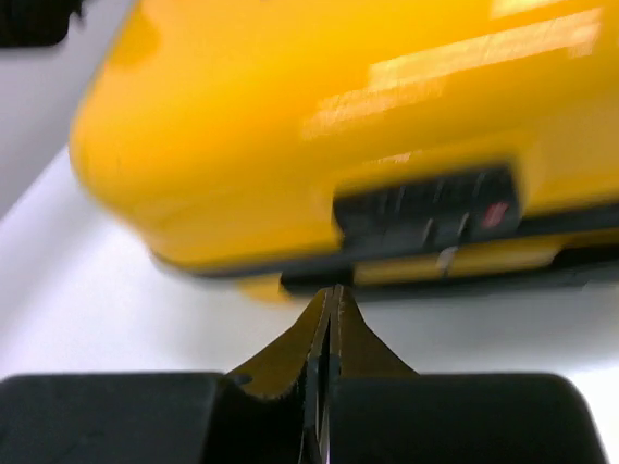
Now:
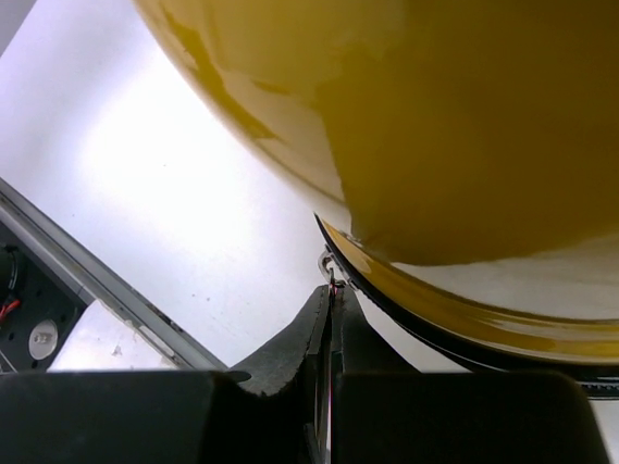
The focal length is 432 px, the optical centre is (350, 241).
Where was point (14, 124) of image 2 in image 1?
out of view
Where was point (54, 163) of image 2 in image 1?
out of view
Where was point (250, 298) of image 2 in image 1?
out of view
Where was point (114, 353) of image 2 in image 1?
out of view
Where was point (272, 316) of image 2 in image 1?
out of view
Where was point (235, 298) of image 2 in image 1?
out of view
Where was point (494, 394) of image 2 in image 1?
on the gripper
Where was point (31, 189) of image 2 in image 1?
out of view
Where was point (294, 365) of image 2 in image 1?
on the gripper
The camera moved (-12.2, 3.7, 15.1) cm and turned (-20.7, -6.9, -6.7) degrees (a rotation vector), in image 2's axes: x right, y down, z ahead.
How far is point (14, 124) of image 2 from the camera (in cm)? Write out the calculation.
Same point in image 1: out of view, so can't triangulate
Estimated depth ≈ 43.9 cm
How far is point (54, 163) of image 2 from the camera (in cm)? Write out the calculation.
Same point in image 1: out of view, so can't triangulate
Estimated depth ≈ 39.5 cm
